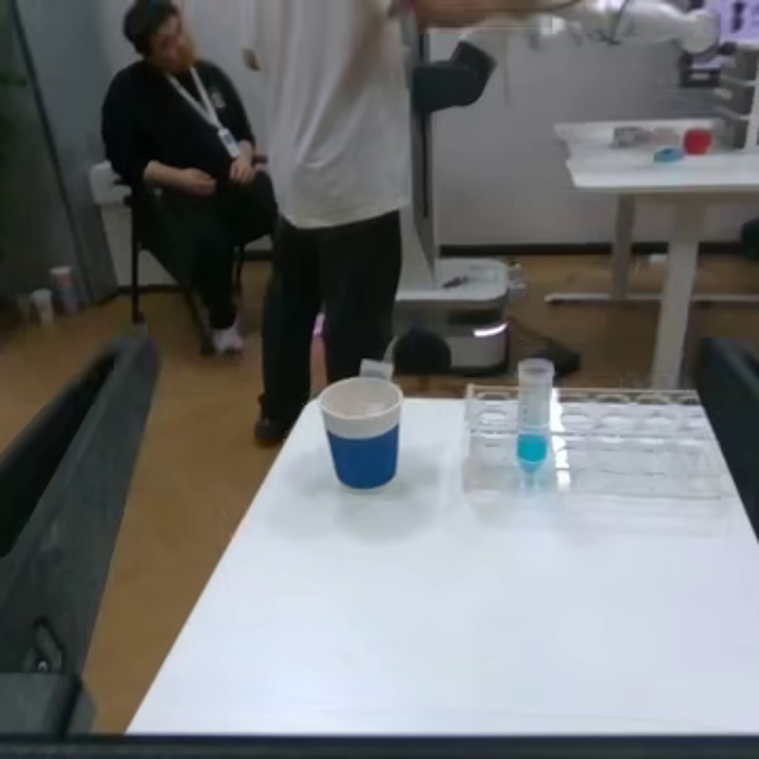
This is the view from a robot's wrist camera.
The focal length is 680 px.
### Would you say the cup located at [363, 401] is wider than 4 centimetres?
A) No B) Yes
B

### Length of the cup located at [363, 401] (longest side)?
A) 3.3 centimetres B) 1.9 centimetres C) 10.6 centimetres D) 5.9 centimetres
C

